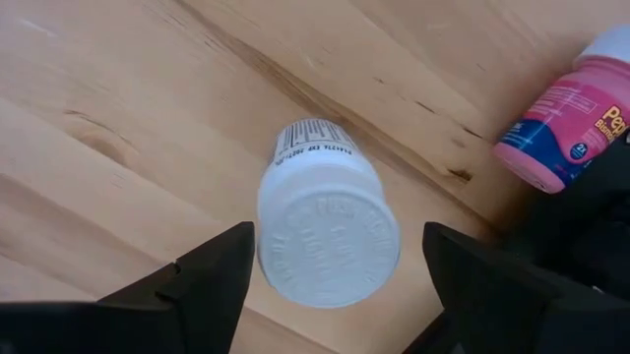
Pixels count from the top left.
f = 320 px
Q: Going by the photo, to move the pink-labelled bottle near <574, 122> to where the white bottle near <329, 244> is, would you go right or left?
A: left
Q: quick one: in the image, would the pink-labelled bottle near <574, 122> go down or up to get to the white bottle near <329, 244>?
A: down
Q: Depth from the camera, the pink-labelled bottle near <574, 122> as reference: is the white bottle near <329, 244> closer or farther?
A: closer
